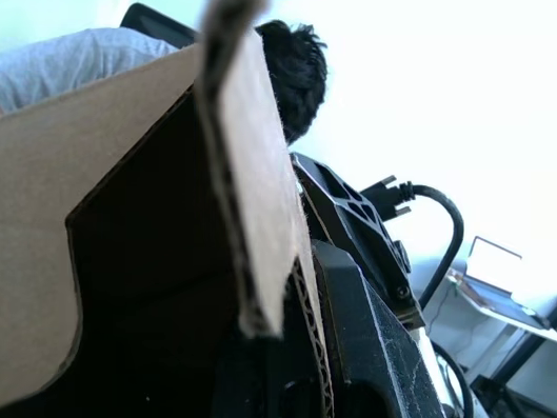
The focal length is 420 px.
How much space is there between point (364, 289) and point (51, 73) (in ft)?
2.66

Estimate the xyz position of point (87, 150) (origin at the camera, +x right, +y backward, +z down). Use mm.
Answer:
(-29, -62, -9)

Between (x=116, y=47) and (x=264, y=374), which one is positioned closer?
(x=264, y=374)

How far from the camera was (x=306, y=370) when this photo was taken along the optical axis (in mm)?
61

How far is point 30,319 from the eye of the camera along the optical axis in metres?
0.06

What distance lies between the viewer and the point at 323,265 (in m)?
0.08

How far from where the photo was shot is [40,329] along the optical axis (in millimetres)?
64

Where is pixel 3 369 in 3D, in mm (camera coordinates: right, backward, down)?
(-44, -63, 26)

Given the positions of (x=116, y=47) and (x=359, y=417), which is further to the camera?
(x=116, y=47)

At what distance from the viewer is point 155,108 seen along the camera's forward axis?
0.06 meters

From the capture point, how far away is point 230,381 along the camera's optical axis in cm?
6.1

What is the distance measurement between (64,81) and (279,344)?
2.675 ft

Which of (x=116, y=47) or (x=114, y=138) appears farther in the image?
(x=116, y=47)

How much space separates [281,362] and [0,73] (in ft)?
2.69

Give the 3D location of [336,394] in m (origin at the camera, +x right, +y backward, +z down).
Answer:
(0.008, -0.060, 0.027)

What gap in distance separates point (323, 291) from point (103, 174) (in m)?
0.04

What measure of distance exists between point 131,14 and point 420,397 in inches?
40.51

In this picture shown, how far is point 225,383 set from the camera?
6.1cm

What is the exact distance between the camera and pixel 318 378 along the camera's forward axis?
0.06 m

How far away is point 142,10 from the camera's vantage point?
3.015ft
